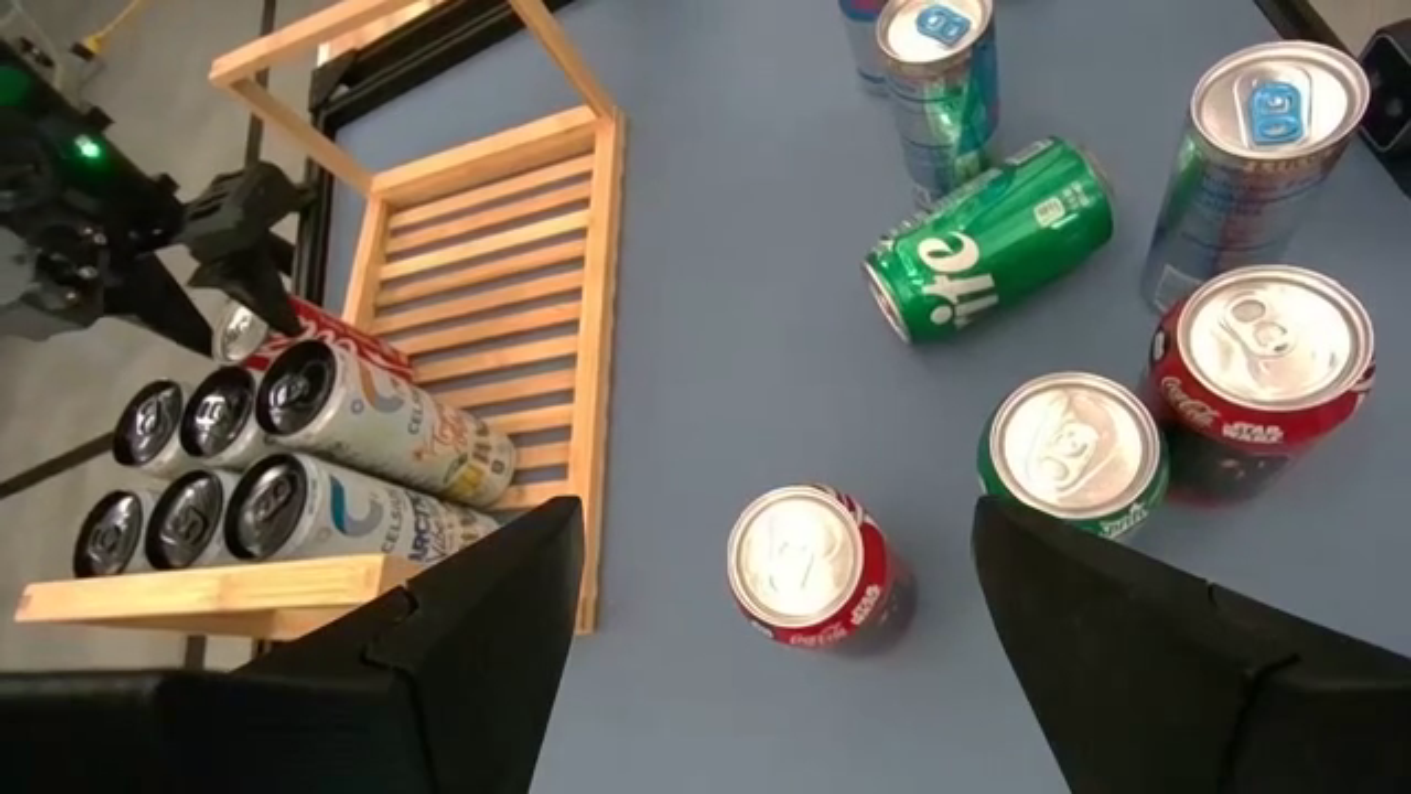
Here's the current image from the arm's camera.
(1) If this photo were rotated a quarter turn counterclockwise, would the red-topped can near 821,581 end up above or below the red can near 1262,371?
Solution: below
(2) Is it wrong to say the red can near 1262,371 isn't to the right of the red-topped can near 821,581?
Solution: yes
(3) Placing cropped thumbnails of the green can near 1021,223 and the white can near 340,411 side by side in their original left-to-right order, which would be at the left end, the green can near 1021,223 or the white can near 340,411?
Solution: the white can
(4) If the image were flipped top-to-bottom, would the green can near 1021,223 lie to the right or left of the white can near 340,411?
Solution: right
